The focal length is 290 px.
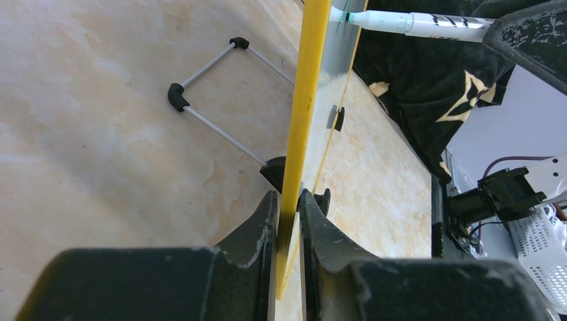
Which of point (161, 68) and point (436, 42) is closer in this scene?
point (161, 68)

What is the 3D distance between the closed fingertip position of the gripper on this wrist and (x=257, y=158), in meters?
0.13

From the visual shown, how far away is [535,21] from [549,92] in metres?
0.79

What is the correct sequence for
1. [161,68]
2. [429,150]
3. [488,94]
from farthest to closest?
[488,94] → [429,150] → [161,68]

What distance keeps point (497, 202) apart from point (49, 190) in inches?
24.69

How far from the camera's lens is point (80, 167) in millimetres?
168

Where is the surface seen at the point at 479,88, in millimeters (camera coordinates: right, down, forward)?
(389, -147, 584)

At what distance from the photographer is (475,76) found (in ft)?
1.86

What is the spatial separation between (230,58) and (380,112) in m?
0.38

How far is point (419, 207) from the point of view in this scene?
0.50 meters

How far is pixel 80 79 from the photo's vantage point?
193 millimetres

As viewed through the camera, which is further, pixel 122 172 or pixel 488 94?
pixel 488 94

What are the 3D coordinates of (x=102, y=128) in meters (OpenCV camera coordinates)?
(-0.122, -0.021, 0.187)

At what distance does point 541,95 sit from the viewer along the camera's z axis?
0.71 meters

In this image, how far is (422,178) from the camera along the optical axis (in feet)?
1.91

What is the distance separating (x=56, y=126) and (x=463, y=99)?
639 mm

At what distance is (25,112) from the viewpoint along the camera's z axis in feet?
0.53

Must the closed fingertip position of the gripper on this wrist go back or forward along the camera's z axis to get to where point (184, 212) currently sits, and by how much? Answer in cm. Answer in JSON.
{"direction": "forward", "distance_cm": 5.0}

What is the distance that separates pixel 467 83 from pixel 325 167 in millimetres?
401

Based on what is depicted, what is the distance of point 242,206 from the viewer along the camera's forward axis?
23.5 cm

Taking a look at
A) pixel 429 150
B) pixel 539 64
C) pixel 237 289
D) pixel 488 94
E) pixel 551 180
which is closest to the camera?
pixel 237 289

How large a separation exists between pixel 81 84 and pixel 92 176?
0.07 metres

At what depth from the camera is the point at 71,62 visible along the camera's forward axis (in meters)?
0.19

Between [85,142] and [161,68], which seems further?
[161,68]

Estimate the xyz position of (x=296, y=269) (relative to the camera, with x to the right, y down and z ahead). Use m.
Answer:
(0.007, 0.092, 0.245)

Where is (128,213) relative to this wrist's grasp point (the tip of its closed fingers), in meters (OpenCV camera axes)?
(-0.097, 0.013, 0.025)

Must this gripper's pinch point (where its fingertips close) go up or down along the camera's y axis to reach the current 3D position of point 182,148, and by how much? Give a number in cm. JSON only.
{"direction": "up", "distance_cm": 2.8}
